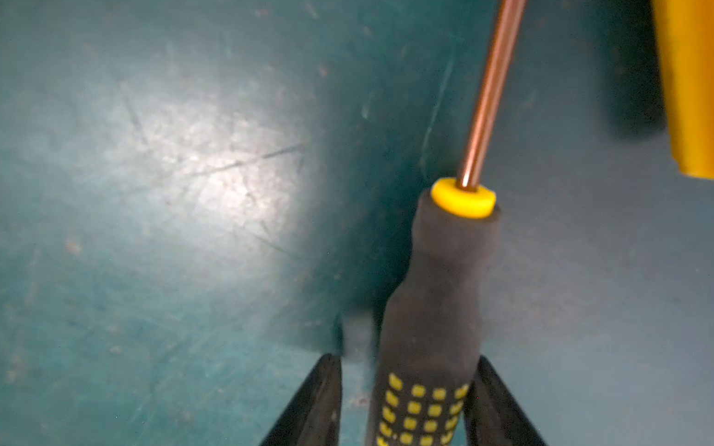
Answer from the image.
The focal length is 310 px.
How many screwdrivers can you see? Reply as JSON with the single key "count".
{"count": 1}
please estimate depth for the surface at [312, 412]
~74 mm
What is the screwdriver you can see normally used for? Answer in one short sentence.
It is used for tightening or loosening screws.
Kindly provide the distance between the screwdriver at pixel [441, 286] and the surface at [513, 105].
~45 mm
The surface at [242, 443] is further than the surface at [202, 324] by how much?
~27 mm
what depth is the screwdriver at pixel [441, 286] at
~74 mm
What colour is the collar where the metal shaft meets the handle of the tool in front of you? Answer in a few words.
Bright yellow.
